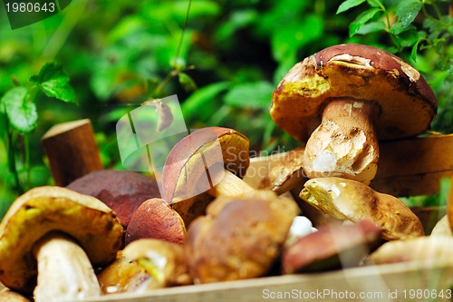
Question: How wide does the hand have to open to take the white mushroom stem at 344,141? In m, please.
Answer: 0.042 metres.

Question: is the mushroom at 351,108 thinner than 0.2 metres across
Answer: Yes.

Question: How far is the mushroom at 351,108 from where the picture was taken? In m, please.
Answer: 0.449 metres.

